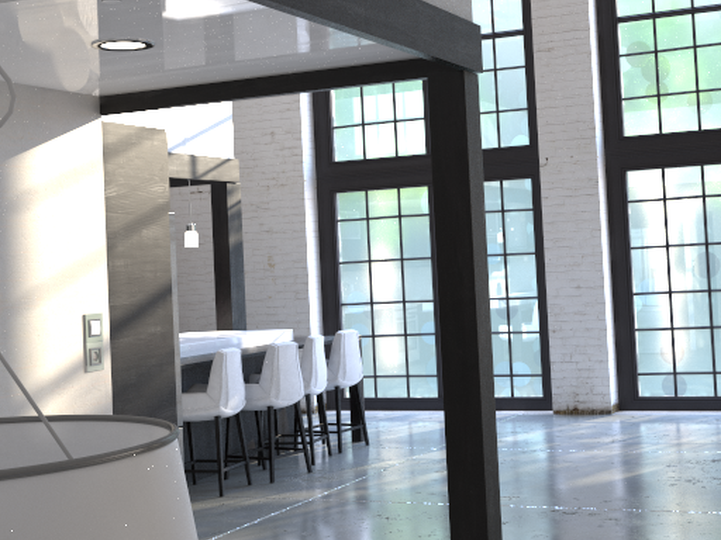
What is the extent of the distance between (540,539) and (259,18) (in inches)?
135

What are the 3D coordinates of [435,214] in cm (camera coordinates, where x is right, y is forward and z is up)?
(30, 490, 22)

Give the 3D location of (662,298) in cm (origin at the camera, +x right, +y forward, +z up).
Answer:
(275, 1128, -26)

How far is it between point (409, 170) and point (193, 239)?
2.95m

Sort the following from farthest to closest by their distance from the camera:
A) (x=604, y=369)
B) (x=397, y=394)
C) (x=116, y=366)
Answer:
(x=397, y=394), (x=604, y=369), (x=116, y=366)

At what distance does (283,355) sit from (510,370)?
3792mm

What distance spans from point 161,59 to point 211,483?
4533 millimetres

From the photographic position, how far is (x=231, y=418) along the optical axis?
8.89m

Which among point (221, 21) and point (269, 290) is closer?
point (221, 21)

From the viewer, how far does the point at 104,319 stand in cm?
575

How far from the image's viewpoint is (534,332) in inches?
465

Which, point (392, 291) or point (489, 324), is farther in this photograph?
point (392, 291)

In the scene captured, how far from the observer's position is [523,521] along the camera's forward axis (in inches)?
272

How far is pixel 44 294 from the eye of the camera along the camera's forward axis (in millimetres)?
5394

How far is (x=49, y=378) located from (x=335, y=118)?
765 centimetres

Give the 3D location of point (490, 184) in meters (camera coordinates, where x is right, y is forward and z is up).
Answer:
(1.26, 11.99, 0.82)

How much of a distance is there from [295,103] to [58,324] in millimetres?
7363

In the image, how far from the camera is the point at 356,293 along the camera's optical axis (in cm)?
1265

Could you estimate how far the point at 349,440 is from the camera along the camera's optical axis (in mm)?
10444

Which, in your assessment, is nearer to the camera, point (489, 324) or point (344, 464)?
point (489, 324)

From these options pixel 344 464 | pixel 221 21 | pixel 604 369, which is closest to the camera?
pixel 221 21

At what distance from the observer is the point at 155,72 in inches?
203

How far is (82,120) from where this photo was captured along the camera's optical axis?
18.5ft
